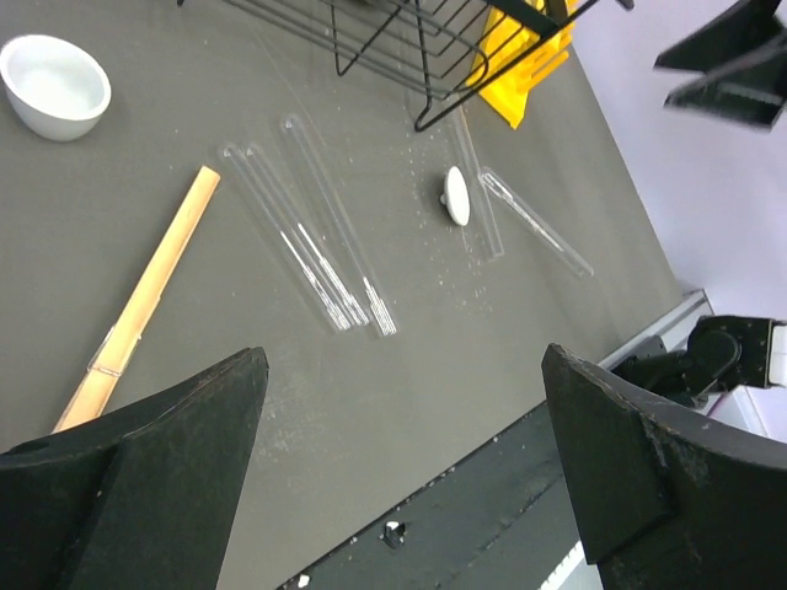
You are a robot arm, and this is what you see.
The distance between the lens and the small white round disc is 42.8 cm.
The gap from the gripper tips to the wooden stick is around 16.6 cm.
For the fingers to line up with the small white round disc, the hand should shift 4.6 cm to the right.
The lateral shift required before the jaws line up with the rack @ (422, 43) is 1.8 cm to the right.
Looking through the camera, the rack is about 48.3 cm away.
